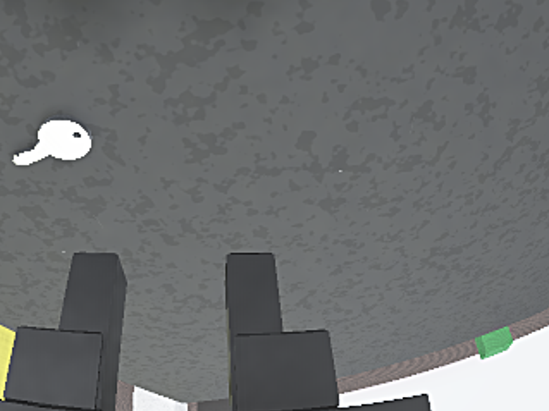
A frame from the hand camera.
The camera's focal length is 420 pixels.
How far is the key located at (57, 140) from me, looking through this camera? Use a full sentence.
The key located at (57, 140) sits 155 millimeters from the camera.

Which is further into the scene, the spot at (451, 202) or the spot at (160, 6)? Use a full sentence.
As for the spot at (451, 202) and the spot at (160, 6), the farther away is the spot at (451, 202).

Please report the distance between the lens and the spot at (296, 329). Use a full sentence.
The camera sees the spot at (296, 329) at a depth of 374 millimeters.

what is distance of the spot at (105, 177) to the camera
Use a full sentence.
The camera is separated from the spot at (105, 177) by 182 millimeters.

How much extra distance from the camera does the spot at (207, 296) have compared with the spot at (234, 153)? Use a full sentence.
The camera's distance to the spot at (207, 296) is greater than its distance to the spot at (234, 153) by 111 millimeters.

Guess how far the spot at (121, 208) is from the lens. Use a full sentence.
From where the picture was taken, the spot at (121, 208) is about 202 millimeters away.

